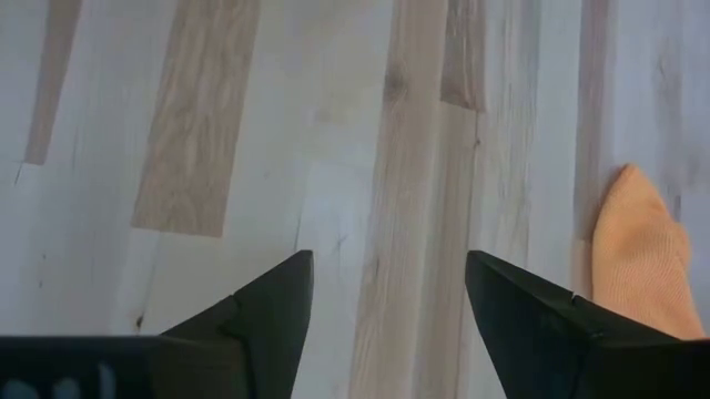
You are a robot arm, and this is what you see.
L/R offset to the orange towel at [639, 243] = Right: 0.208 m
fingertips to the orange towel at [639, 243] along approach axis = 0.152 m
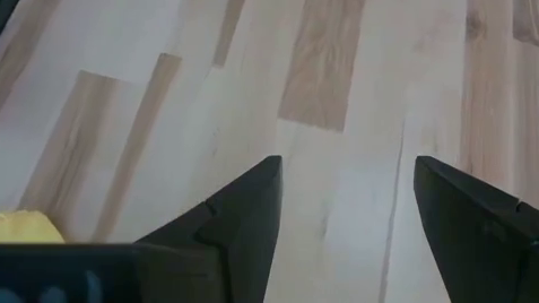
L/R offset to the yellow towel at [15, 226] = Left: 0.171 m
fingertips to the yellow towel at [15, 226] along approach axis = 0.064 m
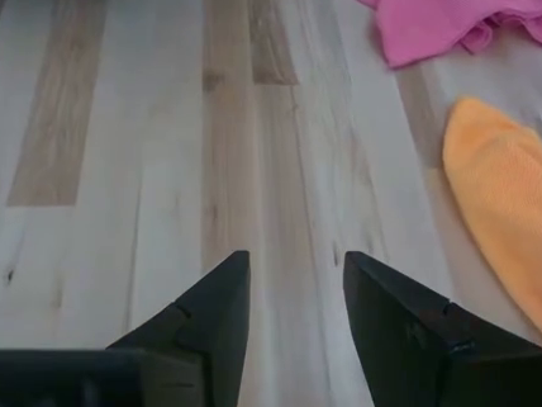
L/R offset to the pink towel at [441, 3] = Right: 0.172 m
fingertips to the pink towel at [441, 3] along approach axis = 0.357 m
